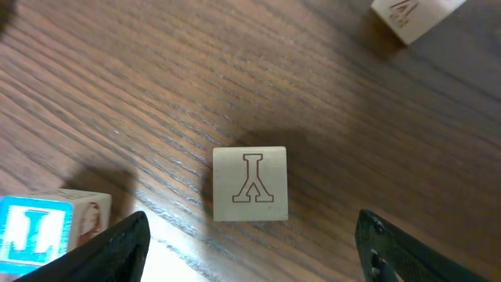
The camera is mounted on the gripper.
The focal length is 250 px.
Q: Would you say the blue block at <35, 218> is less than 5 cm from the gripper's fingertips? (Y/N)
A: N.
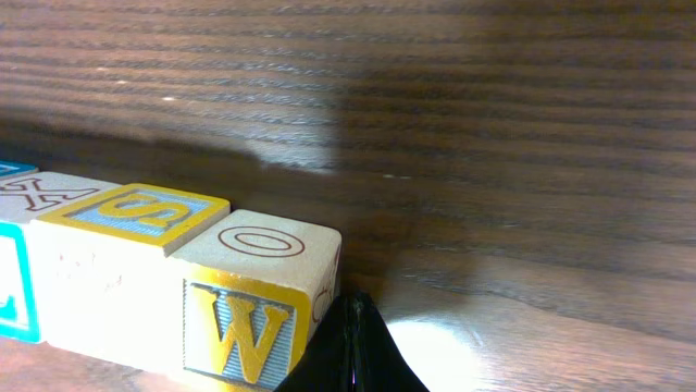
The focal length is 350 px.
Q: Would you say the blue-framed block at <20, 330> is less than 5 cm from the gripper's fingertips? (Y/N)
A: N.
